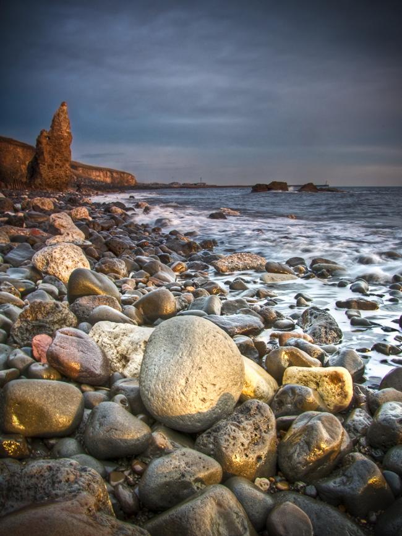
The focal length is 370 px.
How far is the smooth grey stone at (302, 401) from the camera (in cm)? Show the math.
Opposite edges: (270, 405), (320, 398)
Physical size ≈ 31.5 cm
Apparent size = √((320 − 270)² + (405 − 398)²) = 50 px
Distance = focal length × physical size ÷ apparent size = 370 × 31.5 ÷ 50 = 233.1 cm
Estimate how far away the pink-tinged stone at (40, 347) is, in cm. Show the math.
Opposite edges: (42, 333), (42, 363)
Physical size ≈ 20.1 cm
Apparent size = 363 − 333 = 30 px
Distance = focal length × physical size ÷ apparent size = 370 × 20.1 ÷ 30 = 247.9 cm
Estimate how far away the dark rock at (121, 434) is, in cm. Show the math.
Opposite edges: (83, 432), (151, 432)
Physical size ≈ 34.1 cm
Apparent size = 151 − 83 = 68 px
Distance = focal length × physical size ÷ apparent size = 370 × 34.1 ÷ 68 = 185.5 cm
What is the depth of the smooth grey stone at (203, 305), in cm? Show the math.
Opposite edges: (190, 304), (221, 306)
Physical size ≈ 35.6 cm
Apparent size = √((221 − 190)² + (306 − 304)²) = 31 px
Distance = focal length × physical size ÷ apparent size = 370 × 35.6 ÷ 31 = 424.9 cm
